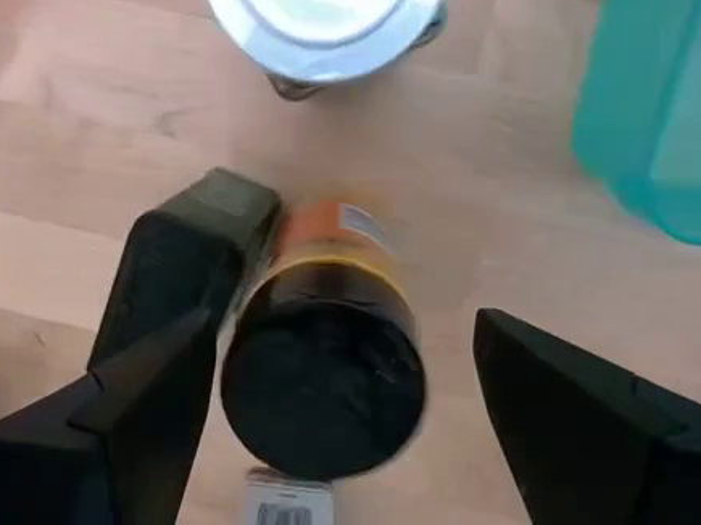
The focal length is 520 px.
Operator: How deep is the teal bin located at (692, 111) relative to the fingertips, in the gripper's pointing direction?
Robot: About 9.7 cm
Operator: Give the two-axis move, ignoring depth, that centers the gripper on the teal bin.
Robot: 13.4 cm right, 3.2 cm up
